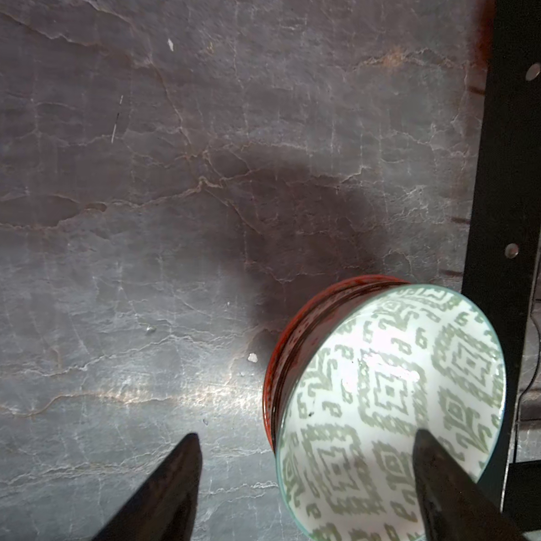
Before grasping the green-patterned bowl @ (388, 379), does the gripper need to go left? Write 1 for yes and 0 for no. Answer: 0
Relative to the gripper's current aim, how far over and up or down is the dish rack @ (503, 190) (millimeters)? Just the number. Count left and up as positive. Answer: [-119, +45]
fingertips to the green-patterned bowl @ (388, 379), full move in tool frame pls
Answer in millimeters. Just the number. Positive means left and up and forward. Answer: [-49, -49, +76]
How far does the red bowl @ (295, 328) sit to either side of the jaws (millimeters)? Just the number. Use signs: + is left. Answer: +6
